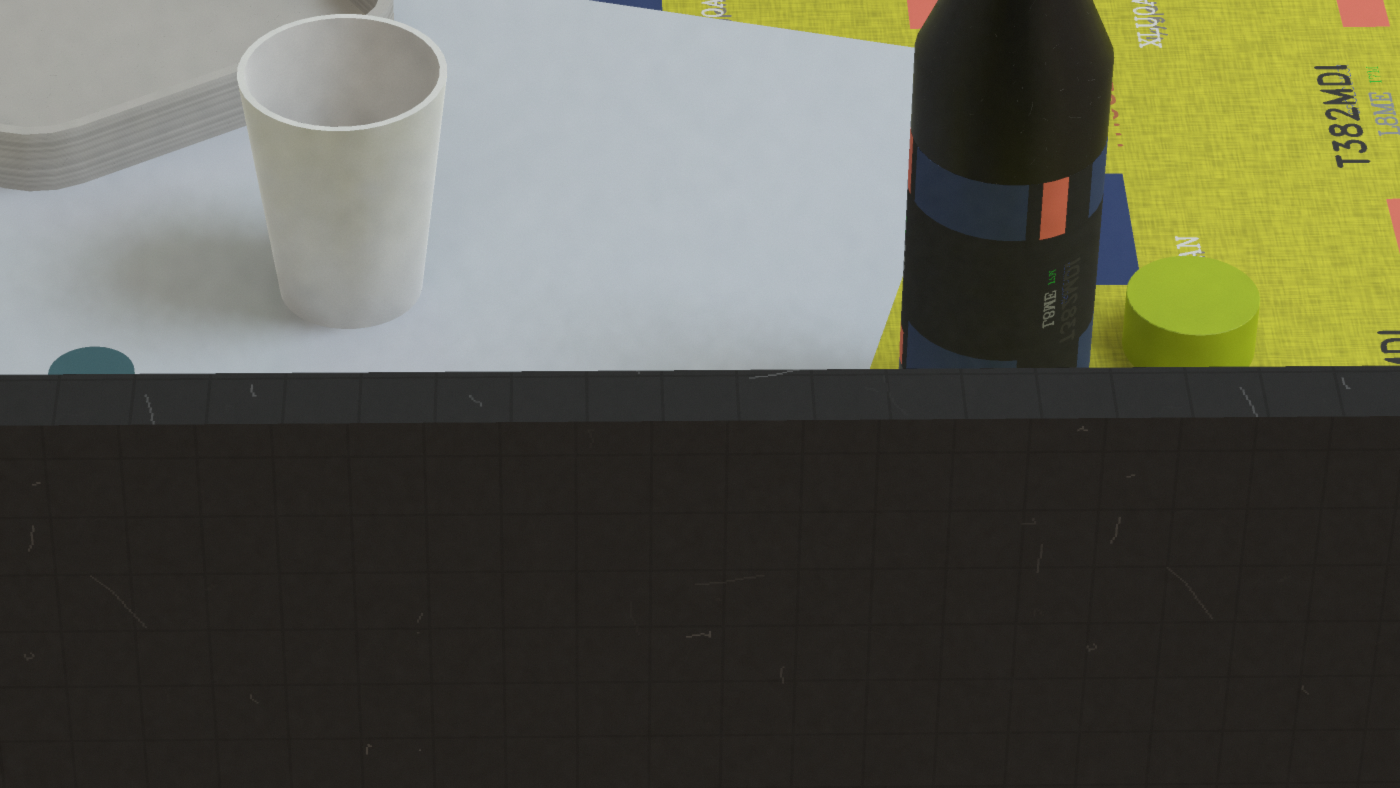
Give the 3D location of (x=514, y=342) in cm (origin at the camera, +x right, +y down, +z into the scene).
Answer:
(-7.7, -2.1, 190.6)

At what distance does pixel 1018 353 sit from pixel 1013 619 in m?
0.651

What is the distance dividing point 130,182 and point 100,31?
0.382ft

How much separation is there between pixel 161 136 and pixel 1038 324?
1.430 ft

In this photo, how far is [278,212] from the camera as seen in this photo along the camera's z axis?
1881mm

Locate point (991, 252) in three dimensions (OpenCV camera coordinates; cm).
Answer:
(11.2, -5.4, 176.0)

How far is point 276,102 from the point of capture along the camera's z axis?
6.242 ft

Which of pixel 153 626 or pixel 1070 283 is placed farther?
pixel 1070 283

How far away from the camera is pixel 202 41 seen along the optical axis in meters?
2.075

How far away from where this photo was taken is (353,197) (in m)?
1.860

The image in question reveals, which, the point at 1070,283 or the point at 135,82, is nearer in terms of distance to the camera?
the point at 1070,283

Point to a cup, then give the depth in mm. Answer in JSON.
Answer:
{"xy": [345, 161], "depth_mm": 1846}

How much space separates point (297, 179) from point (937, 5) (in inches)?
11.27

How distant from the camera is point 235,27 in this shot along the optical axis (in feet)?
6.839

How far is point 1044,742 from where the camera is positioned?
1.170 m

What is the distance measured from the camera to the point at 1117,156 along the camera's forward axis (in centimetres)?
201.8

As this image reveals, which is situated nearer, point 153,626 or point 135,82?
point 153,626

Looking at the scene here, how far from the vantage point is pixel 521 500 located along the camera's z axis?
1.116 meters
